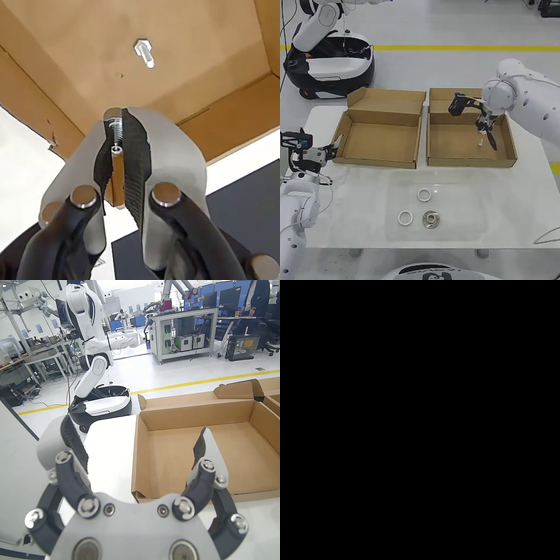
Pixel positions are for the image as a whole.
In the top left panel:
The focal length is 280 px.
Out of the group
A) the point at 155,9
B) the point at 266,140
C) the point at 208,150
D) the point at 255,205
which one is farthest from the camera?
the point at 255,205

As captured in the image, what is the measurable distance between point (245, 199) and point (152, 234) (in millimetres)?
980

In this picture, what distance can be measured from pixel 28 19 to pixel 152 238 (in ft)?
0.647

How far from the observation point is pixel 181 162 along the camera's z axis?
0.333 ft

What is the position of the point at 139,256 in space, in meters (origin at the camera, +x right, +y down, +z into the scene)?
(-0.011, 0.438, 1.067)

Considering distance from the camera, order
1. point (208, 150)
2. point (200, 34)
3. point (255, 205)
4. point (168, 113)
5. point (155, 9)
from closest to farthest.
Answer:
point (155, 9) → point (200, 34) → point (208, 150) → point (168, 113) → point (255, 205)

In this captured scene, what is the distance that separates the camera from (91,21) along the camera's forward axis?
0.728 feet

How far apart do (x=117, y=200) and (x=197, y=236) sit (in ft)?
0.688

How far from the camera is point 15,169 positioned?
0.316 meters

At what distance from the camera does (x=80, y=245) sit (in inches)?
3.24

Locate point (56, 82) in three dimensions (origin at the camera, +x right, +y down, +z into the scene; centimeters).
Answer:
(-7.8, -5.2, 25.0)

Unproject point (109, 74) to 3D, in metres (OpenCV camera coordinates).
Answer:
(-0.030, -0.060, 0.255)

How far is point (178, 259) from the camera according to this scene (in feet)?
0.274

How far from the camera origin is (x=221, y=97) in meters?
0.297

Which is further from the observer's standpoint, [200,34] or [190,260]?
[200,34]

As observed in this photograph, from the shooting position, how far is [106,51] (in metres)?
0.240

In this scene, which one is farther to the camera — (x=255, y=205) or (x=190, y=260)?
(x=255, y=205)

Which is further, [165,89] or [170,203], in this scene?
[165,89]

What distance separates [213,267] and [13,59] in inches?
8.91

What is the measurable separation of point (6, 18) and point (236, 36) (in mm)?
198

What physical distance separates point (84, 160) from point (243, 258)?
6.2 centimetres

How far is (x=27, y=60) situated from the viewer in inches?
9.16

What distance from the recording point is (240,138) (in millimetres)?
260
